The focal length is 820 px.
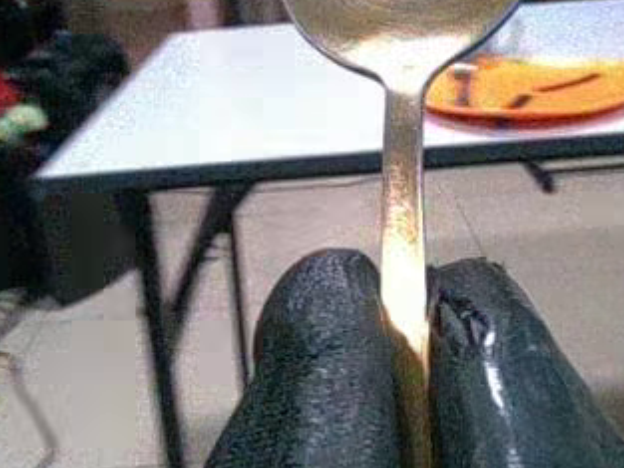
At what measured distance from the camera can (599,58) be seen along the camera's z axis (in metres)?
0.852

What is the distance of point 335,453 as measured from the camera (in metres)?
0.063

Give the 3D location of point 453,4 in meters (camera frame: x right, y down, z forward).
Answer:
(0.022, -0.035, 0.123)

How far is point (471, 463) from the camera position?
64mm

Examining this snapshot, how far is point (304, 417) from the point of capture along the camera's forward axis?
66 millimetres

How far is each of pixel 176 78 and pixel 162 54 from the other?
0.135 meters

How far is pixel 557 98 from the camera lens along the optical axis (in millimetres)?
715

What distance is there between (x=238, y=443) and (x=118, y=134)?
0.737m

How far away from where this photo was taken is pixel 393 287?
93mm

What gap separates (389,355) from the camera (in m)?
0.079

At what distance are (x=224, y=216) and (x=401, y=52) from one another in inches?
30.77

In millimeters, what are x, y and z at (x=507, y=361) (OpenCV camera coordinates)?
(17, 11, 71)

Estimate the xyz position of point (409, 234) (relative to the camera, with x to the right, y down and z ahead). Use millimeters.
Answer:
(13, 0, 103)

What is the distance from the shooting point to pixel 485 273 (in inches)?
3.53

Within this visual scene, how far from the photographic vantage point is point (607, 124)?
2.135 feet
